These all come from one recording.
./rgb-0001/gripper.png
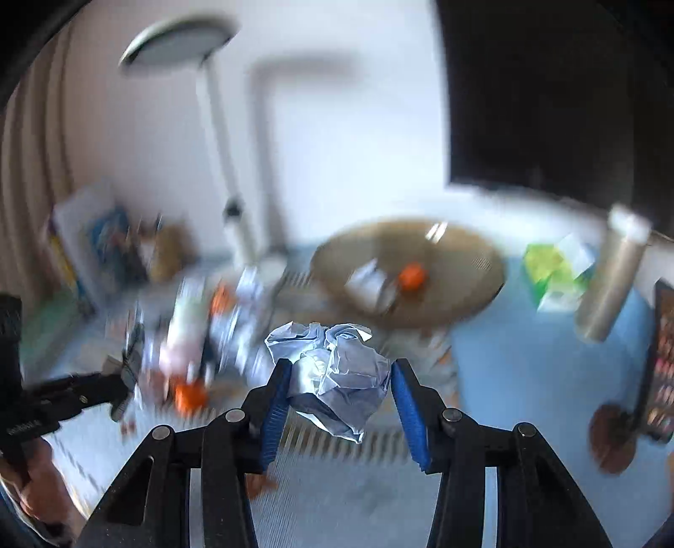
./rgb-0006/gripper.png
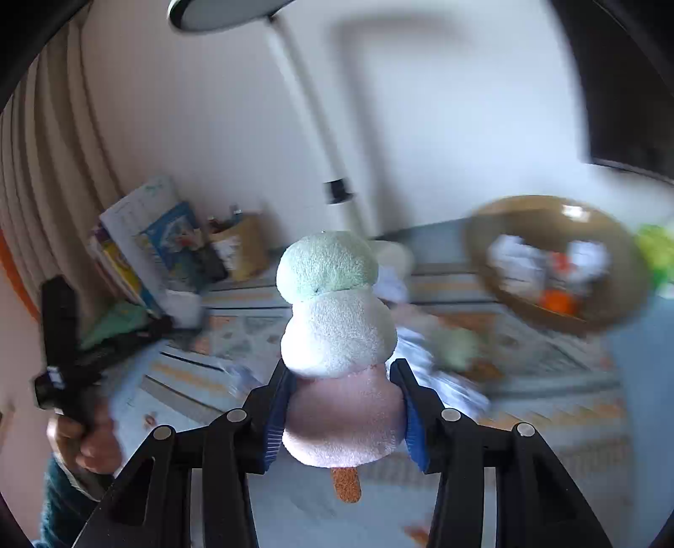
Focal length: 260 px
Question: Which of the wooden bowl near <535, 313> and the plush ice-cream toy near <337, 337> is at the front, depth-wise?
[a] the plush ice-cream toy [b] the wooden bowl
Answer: [a]

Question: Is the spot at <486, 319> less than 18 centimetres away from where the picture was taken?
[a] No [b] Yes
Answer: [a]

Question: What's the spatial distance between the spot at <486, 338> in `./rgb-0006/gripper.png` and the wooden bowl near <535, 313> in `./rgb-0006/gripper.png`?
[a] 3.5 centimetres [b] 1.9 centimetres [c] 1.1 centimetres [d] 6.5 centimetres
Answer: [d]

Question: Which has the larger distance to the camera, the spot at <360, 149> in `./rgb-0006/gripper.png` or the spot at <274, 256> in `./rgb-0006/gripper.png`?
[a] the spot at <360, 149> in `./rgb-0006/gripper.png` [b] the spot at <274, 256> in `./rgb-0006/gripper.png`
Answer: [b]

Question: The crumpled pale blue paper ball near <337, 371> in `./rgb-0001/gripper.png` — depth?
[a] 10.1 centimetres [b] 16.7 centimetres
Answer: [a]

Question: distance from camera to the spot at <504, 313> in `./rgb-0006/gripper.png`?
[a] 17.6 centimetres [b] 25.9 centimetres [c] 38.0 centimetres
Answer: [b]

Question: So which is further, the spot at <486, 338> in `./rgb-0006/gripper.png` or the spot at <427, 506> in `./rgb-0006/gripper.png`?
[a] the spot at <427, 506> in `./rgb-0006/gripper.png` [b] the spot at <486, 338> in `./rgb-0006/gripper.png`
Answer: [b]

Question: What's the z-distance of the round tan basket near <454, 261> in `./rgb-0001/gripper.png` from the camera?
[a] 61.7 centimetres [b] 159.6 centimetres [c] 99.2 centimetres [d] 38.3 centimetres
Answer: [d]

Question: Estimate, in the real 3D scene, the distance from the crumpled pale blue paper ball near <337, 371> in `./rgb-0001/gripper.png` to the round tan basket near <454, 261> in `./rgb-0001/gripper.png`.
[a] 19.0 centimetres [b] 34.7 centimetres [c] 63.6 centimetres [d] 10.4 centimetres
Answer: [b]

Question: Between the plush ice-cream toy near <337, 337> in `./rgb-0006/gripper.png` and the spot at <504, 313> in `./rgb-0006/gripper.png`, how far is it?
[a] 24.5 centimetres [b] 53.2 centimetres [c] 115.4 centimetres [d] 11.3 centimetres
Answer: [a]

